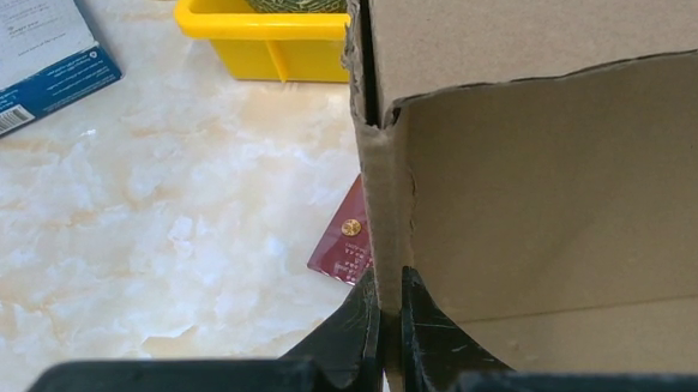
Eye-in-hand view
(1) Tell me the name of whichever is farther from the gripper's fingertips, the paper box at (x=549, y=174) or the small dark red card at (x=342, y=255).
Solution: small dark red card
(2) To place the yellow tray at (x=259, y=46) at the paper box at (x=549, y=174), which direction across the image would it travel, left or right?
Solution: right
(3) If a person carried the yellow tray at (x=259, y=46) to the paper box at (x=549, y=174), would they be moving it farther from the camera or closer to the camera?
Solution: closer
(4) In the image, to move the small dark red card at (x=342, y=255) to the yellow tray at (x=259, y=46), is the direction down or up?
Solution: up
